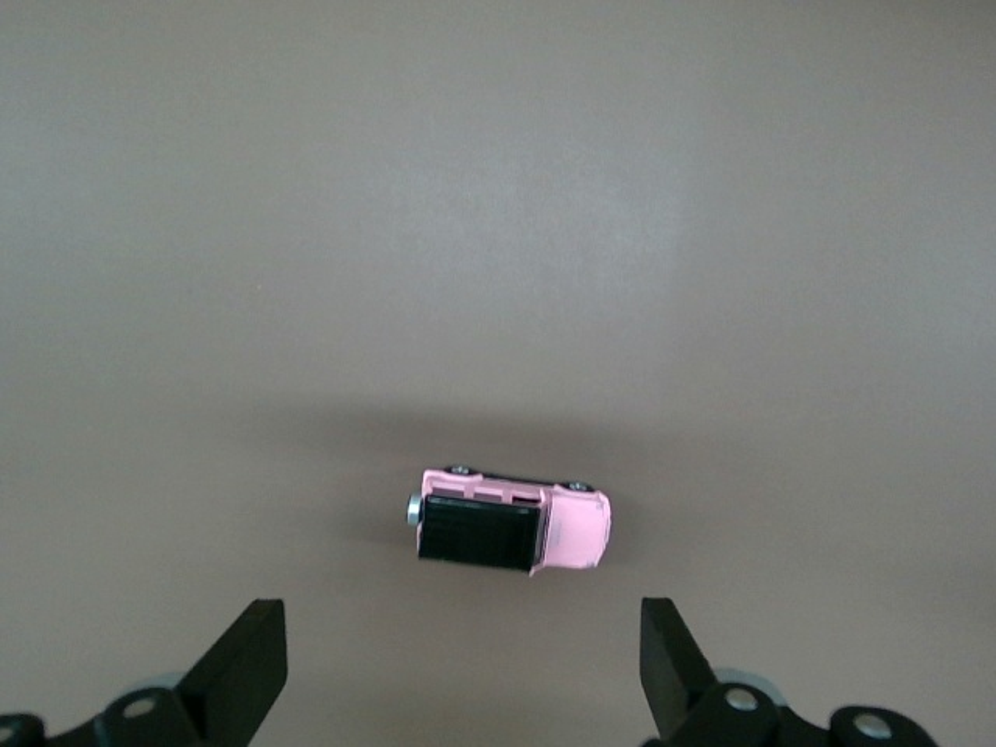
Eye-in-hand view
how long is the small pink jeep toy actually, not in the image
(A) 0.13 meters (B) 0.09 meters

A

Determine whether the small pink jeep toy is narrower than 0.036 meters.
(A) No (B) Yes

A

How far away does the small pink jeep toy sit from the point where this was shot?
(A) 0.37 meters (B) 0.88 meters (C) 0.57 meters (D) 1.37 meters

A

